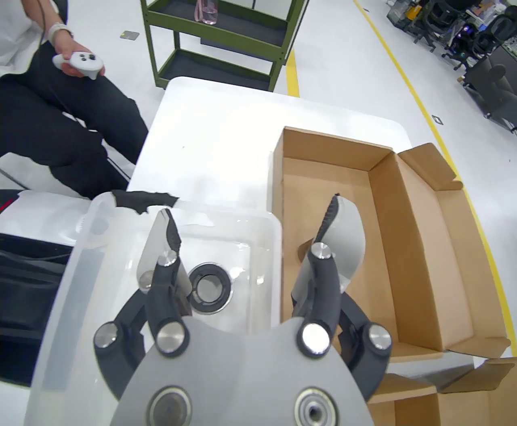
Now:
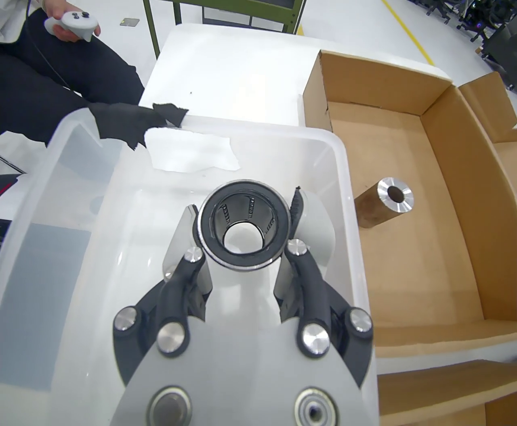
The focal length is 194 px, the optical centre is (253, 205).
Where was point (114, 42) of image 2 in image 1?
[114, 56]
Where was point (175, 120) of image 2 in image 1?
[170, 203]
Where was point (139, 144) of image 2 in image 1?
[143, 212]
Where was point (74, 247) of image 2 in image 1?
[95, 282]
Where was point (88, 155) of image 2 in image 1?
[107, 219]
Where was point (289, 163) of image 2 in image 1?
[248, 225]
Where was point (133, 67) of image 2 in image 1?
[133, 101]
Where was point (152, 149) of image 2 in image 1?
[152, 214]
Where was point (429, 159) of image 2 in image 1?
[369, 209]
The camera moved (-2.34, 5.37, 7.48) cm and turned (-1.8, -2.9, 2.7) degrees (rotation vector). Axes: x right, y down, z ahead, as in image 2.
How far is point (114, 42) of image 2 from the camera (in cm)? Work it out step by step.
Same point in image 1: (114, 56)
Lens distortion: too large to triangulate
Estimated depth ≈ 119.8 cm
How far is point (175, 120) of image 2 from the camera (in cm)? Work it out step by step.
Same point in image 1: (170, 203)
Lens distortion: small
Corrected for the turn = (170, 203) rotated by (1.8, 2.9, -2.7) degrees = (181, 201)
Parallax in y = 201 − 120 = 81 px
Pixels from centre = 201 − 205 = -4 px
Depth = (focal length × move down − pixels from centre × move ahead) ÷ parallax = (194 × 5.37 − (-4) × 7.48) ÷ 81 = (1041.78 − (-29.92)) ÷ 81 = 1071.7 ÷ 81 = 13.2 cm
